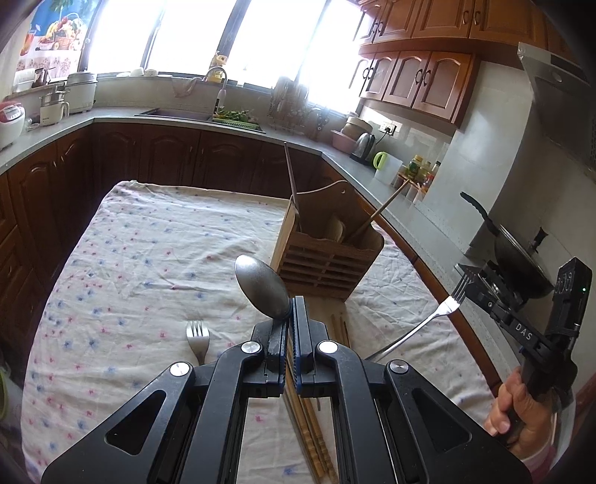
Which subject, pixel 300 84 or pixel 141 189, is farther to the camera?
pixel 300 84

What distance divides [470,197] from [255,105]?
1533 mm

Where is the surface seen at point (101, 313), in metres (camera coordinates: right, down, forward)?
(-0.244, 0.091, 0.219)

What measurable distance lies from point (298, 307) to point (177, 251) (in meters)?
0.323

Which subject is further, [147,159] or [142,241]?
[147,159]

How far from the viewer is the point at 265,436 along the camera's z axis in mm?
182

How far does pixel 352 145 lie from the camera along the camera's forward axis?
1512 mm

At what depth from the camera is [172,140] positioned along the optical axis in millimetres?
1068

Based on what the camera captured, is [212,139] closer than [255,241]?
No

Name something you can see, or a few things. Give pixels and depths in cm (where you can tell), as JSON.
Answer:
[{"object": "wok", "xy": [517, 257]}, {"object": "wooden utensil holder", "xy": [327, 257], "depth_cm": 33.1}, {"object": "metal spoon", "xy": [261, 285], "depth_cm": 9.4}, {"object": "floral cloth", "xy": [142, 253], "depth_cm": 32.8}]

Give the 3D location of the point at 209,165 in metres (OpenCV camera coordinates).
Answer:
(-0.443, -0.451, 1.218)

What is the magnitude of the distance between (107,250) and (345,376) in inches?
15.82

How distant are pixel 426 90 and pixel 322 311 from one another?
1.213m

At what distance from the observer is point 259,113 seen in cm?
153.0

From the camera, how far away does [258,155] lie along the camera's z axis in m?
1.245

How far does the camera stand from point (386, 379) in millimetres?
61

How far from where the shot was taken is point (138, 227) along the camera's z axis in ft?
1.224

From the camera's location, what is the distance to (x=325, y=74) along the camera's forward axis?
1.596m
